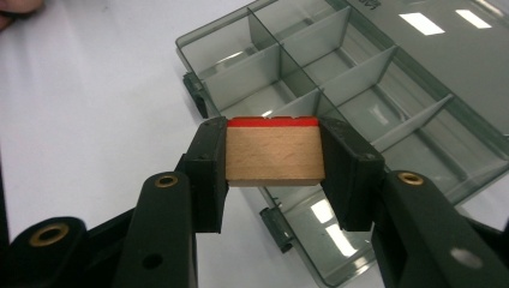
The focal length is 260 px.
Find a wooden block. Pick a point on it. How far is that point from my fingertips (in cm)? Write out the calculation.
Where the fingertips would meet: at (274, 164), depth ≈ 11.2 cm
Wooden block: at (274, 155), depth ≈ 9.6 cm
Ahead = object depth - fingertip depth = 9.6 - 11.2 = -1.6 cm
Right of the fingertips ≈ -0.1 cm
Down from the fingertips ≈ -0.4 cm
Total distance = sqrt(ahead^2 + right^2 + down^2) = sqrt((-1.6)^2 + (-0.1)^2 + (-0.4)^2) = 1.7 cm
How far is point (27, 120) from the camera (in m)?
0.236
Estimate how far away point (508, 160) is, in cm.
14.1
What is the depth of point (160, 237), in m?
0.053
